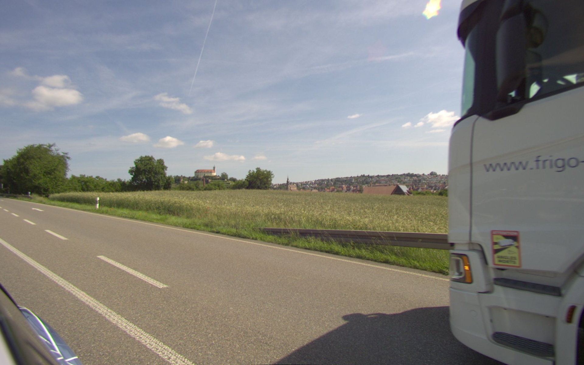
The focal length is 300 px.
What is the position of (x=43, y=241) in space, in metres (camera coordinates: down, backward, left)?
(1.68, -8.78, 7.07)

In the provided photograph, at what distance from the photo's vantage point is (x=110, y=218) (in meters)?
17.3

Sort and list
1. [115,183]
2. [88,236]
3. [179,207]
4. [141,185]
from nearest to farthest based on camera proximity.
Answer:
[88,236], [179,207], [115,183], [141,185]

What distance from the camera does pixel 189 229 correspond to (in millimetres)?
12001

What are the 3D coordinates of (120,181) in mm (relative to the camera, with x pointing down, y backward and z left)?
(-59, -68522, 37621)

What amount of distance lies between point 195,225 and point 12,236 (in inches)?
226

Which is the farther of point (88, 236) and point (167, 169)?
point (167, 169)

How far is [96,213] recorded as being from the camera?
20.8 meters

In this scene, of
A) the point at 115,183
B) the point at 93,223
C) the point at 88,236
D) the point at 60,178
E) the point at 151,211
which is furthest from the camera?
the point at 115,183

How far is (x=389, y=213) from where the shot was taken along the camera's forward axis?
1584 cm

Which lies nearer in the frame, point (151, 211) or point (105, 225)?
point (105, 225)

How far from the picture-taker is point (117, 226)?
12832 millimetres

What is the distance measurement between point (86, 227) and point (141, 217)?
5184 millimetres

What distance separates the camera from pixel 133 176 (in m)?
70.0

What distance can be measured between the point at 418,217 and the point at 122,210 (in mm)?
19221

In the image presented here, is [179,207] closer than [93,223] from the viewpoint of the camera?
No

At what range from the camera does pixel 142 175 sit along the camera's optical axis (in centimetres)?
6703

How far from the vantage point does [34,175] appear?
195 feet

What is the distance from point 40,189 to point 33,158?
14309 millimetres

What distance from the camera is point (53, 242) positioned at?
849cm

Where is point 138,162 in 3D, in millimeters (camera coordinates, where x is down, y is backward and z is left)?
(-4374, -70919, 34867)

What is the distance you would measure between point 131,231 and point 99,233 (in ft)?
3.46

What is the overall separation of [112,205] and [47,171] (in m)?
47.2
